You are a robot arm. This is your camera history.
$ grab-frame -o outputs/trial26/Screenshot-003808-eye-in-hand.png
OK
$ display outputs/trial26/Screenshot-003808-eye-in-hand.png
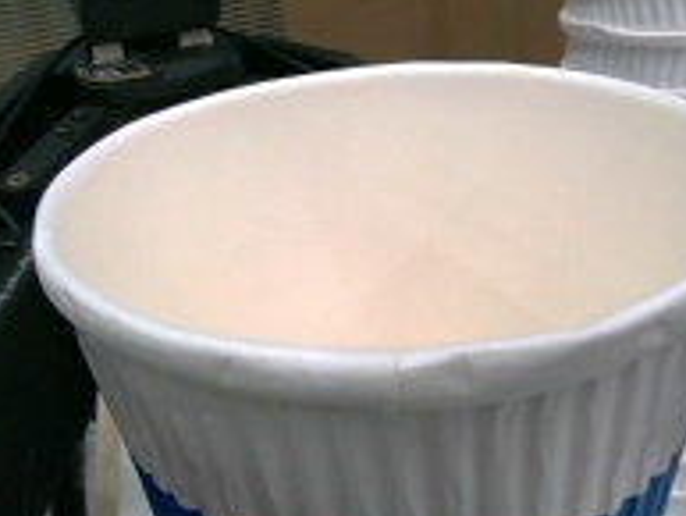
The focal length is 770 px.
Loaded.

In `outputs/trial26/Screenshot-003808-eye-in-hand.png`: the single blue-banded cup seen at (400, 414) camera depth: 5.7 cm.
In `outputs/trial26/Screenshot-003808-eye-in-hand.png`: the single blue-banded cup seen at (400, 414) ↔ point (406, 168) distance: 5.6 cm.
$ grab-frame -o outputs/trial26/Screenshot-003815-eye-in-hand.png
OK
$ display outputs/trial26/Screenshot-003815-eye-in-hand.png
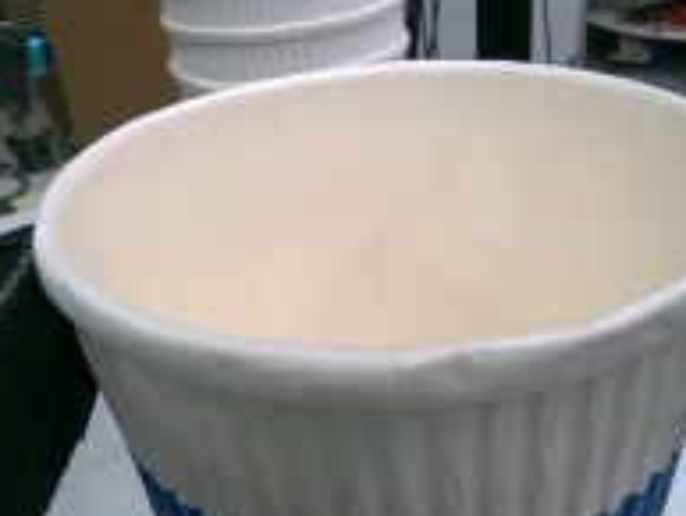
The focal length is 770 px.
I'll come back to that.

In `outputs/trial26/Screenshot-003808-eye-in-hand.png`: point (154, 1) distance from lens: 22.1 cm.
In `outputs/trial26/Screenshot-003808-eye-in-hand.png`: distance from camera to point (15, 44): 232.9 cm.
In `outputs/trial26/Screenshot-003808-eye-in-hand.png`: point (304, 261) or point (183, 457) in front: Point (183, 457).
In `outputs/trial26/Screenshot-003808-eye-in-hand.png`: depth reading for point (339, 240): 10.8 cm.
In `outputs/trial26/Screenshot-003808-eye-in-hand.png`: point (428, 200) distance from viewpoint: 10.8 cm.
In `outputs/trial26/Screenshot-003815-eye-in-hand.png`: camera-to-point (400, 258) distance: 11.1 cm.
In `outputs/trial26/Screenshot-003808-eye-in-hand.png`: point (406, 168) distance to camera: 10.7 cm.
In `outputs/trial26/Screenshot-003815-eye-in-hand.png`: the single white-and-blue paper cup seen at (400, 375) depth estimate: 5.6 cm.
